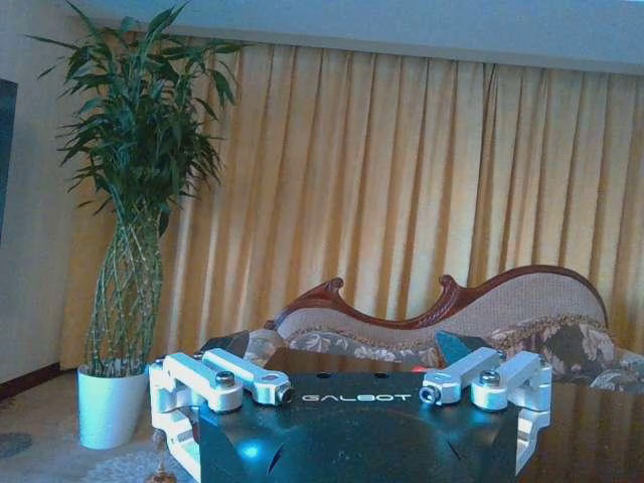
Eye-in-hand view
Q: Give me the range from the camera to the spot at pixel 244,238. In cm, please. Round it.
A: Its depth is about 261 cm.
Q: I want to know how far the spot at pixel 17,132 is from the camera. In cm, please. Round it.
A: The camera is 213 cm from the spot at pixel 17,132.
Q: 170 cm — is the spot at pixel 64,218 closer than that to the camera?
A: No
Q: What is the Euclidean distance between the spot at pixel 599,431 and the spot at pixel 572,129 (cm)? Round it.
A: The distance is about 250 cm.
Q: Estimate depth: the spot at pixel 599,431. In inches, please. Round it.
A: The camera is 24 in from the spot at pixel 599,431.
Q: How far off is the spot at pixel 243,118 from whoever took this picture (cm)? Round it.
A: Close to 262 cm.
